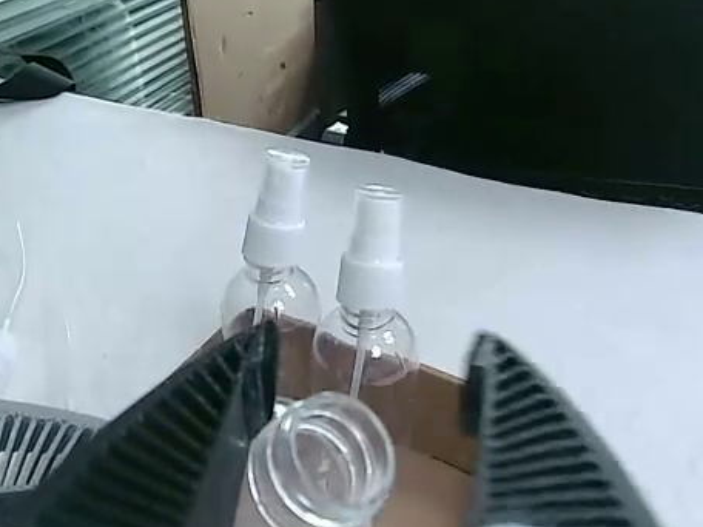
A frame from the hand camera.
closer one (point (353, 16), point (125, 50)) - point (353, 16)
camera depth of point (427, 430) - 32 cm
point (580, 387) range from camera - 37 cm
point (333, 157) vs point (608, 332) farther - point (333, 157)
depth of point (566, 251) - 46 cm
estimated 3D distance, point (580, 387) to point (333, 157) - 26 cm
